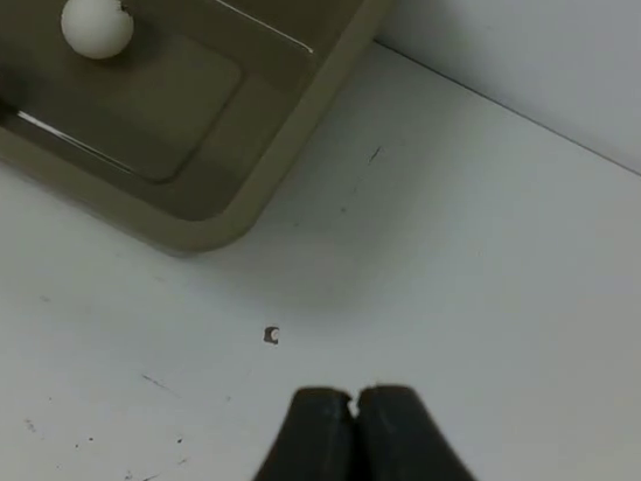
The picture puts the surface at (481, 215) at a depth of 611 millimeters.
The picture puts the surface at (100, 61) at a depth of 624 millimeters.
The picture puts the surface at (334, 281) at a depth of 577 millimeters.
The picture puts the surface at (427, 271) at a depth of 589 millimeters.
The picture puts the surface at (570, 202) at a depth of 624 millimeters.
The picture puts the surface at (79, 95) at a depth of 612 millimeters.
